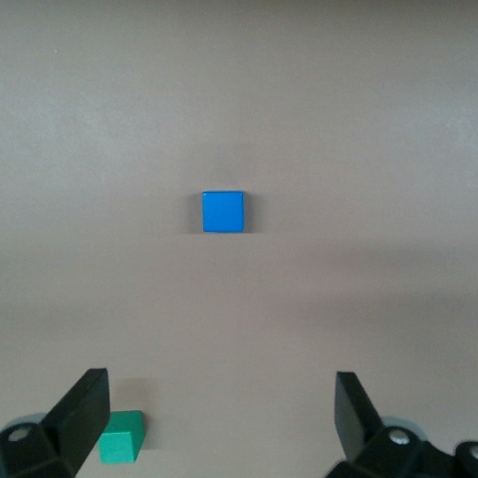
### Side offset from my fingertips to the blue block near column 223, row 206, in millimetres?
Left 20 millimetres

### Tool tip moves 170 millimetres along its heading. Still short of the blue block near column 223, row 206 afterwards?
Yes

